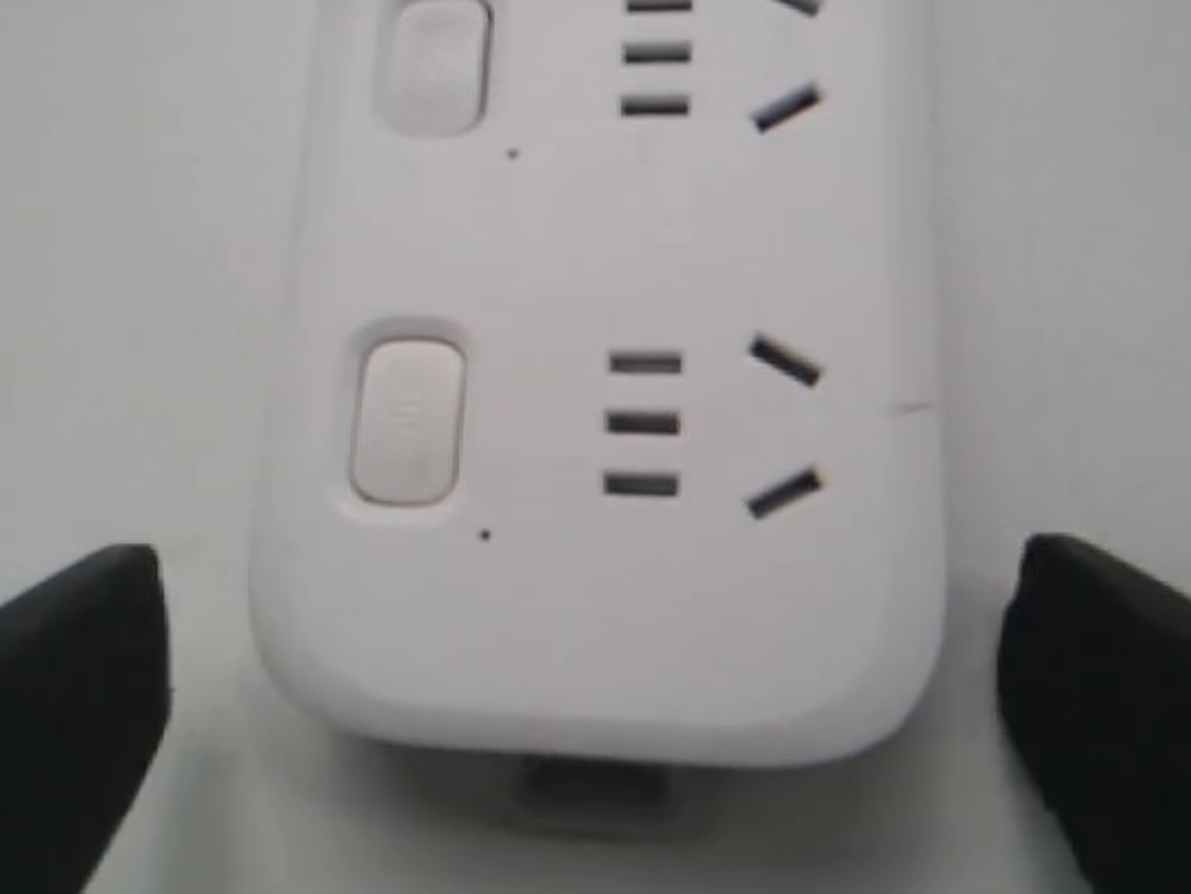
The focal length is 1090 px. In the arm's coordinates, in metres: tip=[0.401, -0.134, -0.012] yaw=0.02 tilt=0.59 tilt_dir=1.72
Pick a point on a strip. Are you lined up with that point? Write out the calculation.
Strip: pixel (608, 577)
Where the gripper would land: (596, 663)
Offset right in the image ≈ 0.002 m
Offset up in the image ≈ 0.008 m
Image right, in the arm's axes = (cos(yaw), sin(yaw)) = (cos(0.02), sin(0.02)) = (1.000, 0.020)
Image up, in the arm's axes = (-sin(yaw), cos(yaw)) = (-0.020, 1.000)
Move = offset right × image right + offset up × image up = 0.002 × (1.000, 0.020) + 0.008 × (-0.020, 1.000) = (0.002, 0.008) m
Target = tip + move = (0.401, -0.134) + (0.002, 0.008) = (0.403, -0.126) m
Length of the move = √(0.002² + 0.008²) = 0.008 m
Lined up (within 0.02 m)? 0.008 < 0.02, so yes
